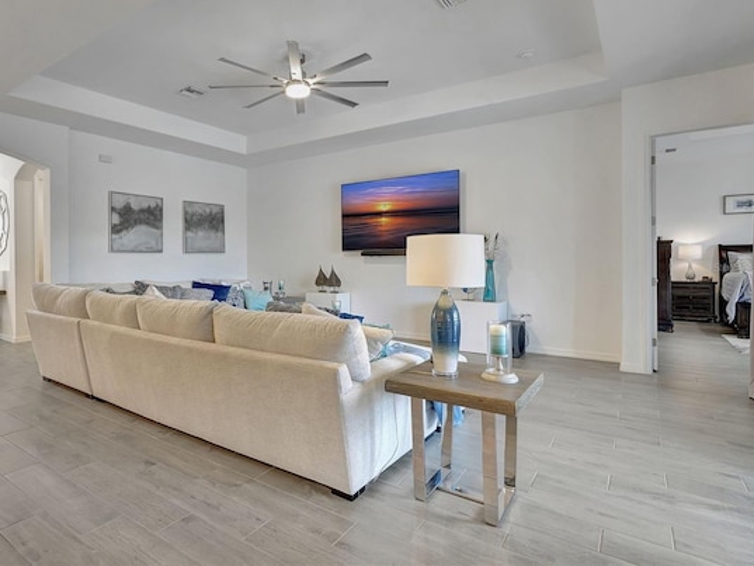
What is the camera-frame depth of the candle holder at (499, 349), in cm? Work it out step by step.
Edges: (500, 322), (500, 383)
True size across the line of sight ≈ 29.0 cm
Size in pixels = 383 - 322 = 61 px
Focal length ≈ 440 px
Depth = focal length * true size / size in pixels = 440 * 29.0 / 61 = 209.2 cm
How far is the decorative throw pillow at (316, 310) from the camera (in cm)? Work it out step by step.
Edges: (302, 313), (336, 316)
True size across the line of sight ≈ 20.1 cm
Size in pixels = sqrt((336 - 302)^2 + (316 - 313)^2) = 34 px
Depth = focal length * true size / size in pixels = 440 * 20.1 / 34 = 260.1 cm
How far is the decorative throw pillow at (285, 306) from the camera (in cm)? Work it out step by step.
Edges: (266, 305), (301, 307)
True size across the line of sight ≈ 23.7 cm
Size in pixels = sqrt((301 - 266)^2 + (307 - 305)^2) = 35 px
Depth = focal length * true size / size in pixels = 440 * 23.7 / 35 = 297.9 cm
